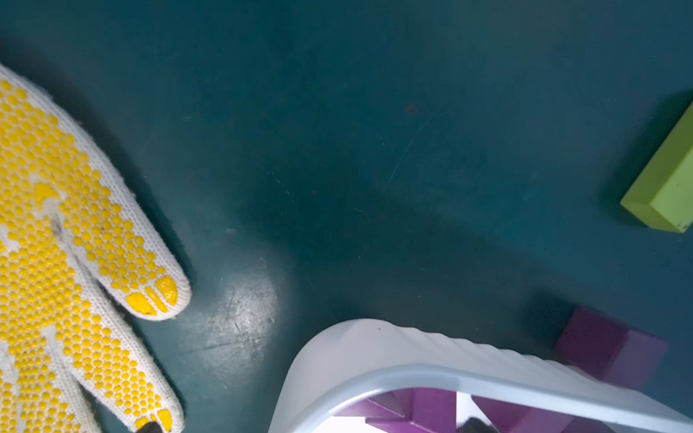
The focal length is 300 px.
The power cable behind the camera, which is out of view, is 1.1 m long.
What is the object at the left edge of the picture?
A white knitted glove with yellow dots
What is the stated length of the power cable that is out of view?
The power cable is stated to be 1.1 m long.
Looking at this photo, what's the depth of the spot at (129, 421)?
13 cm
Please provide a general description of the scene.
A dark teal surface holds a white knitted glove with yellow dots on the left and a green block at the right edge. A white container with purple blocks inside it is at the bottom, and another purple block lies just outside it.
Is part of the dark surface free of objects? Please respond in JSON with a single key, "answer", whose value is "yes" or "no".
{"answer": "yes"}
